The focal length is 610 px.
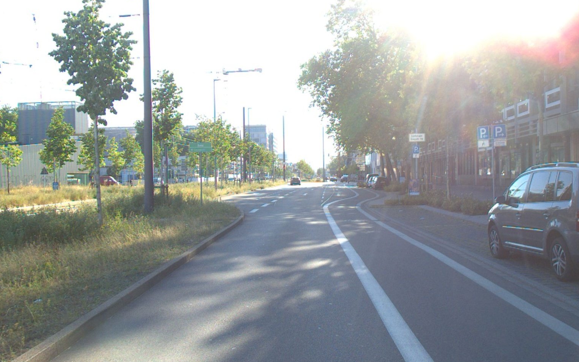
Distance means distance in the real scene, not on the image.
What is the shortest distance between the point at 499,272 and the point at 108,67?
10.0 metres

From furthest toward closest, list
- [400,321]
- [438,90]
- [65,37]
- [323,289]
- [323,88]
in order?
[323,88] > [438,90] > [65,37] > [323,289] > [400,321]

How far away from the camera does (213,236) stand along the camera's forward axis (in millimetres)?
15162

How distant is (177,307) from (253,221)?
47.2 ft

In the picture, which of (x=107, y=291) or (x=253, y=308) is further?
(x=107, y=291)

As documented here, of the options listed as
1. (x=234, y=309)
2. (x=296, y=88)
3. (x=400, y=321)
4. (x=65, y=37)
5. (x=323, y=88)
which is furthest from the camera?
(x=296, y=88)

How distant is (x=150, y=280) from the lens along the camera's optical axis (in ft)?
28.4

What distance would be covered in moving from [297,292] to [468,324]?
98.8 inches

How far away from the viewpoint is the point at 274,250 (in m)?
13.1

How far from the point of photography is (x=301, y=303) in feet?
25.1

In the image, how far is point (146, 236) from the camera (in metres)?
14.3

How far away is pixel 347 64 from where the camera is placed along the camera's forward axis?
47607 millimetres

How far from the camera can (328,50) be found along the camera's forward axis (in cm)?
4881

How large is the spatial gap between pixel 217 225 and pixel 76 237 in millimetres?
5308

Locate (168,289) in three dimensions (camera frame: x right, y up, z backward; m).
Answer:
(-1.65, -1.42, -8.46)

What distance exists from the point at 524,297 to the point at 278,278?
3601mm

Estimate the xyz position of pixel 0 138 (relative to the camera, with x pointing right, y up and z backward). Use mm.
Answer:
(-30153, 4259, -65024)

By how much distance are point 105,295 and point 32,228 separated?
6.95m

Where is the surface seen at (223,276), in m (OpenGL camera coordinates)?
(-1.04, -1.43, -9.70)

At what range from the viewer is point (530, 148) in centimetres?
3940

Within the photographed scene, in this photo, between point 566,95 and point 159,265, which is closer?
point 159,265

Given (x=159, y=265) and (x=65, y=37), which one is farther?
(x=65, y=37)

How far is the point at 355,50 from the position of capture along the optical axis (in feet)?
158
